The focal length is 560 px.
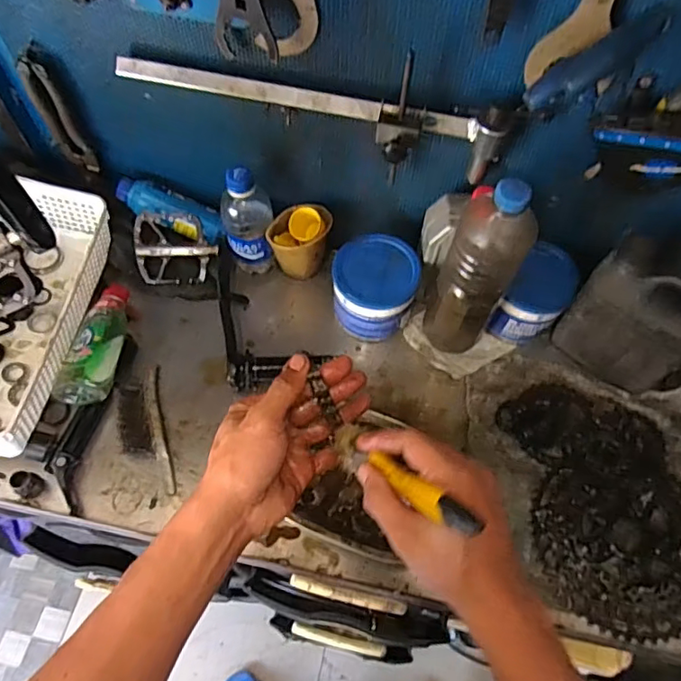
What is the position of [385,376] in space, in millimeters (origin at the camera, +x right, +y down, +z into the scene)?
(56, 46, 700)

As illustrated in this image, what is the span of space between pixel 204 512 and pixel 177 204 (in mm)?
479

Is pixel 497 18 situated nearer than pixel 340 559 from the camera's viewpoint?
Yes

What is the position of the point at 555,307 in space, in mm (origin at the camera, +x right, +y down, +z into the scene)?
(256, -39, 660)

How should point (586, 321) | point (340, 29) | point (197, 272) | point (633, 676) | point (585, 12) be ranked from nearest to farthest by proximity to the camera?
point (585, 12) < point (340, 29) < point (586, 321) < point (197, 272) < point (633, 676)

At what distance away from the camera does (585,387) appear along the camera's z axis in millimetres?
679

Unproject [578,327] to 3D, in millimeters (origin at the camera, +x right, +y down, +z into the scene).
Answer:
(283, -15, 657)

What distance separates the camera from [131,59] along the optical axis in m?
0.563

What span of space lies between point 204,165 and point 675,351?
0.599m

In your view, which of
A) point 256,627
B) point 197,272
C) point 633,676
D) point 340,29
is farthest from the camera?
point 256,627

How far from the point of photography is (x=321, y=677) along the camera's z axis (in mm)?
1246

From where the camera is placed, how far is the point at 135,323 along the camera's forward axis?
739mm

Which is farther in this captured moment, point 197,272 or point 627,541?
point 197,272

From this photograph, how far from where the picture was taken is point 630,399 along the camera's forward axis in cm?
68.0

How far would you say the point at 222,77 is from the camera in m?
0.555

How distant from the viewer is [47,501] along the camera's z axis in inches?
24.74

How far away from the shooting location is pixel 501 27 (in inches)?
18.39

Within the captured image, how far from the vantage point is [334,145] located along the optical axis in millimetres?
637

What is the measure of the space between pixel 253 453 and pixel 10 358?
0.429m

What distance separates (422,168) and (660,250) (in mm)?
300

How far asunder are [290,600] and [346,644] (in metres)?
0.113

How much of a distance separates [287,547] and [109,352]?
308mm

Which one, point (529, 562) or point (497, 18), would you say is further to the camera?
point (529, 562)
